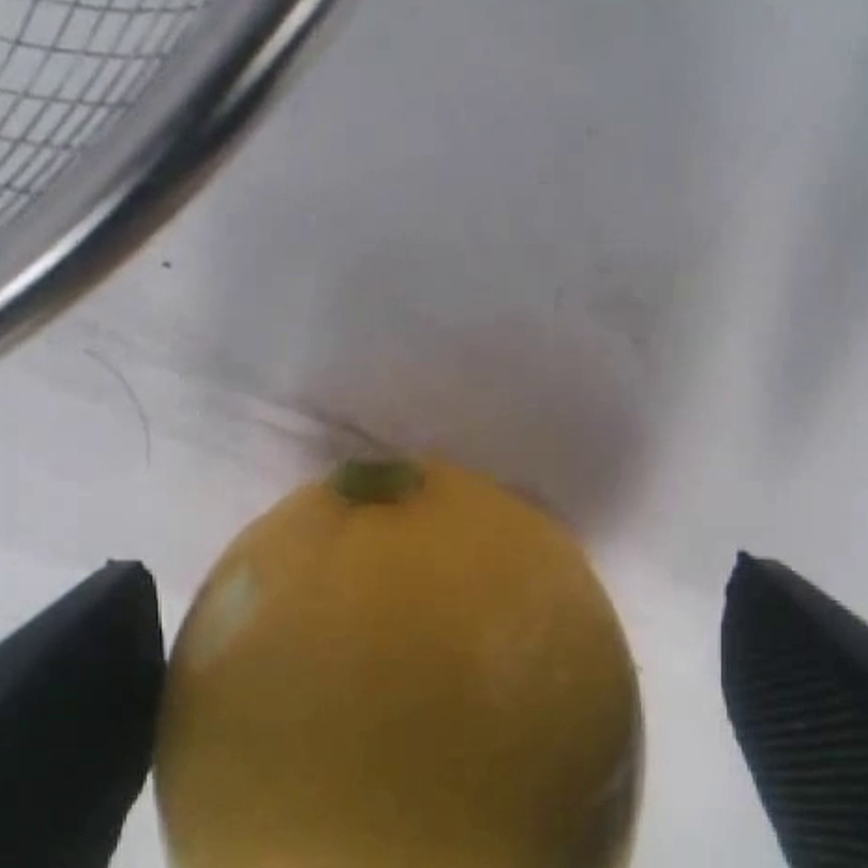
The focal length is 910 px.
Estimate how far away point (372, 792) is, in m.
0.091
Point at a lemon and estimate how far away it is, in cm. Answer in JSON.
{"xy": [400, 666], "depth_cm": 9.3}
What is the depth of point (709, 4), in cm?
12.3
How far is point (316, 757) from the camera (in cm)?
9.2
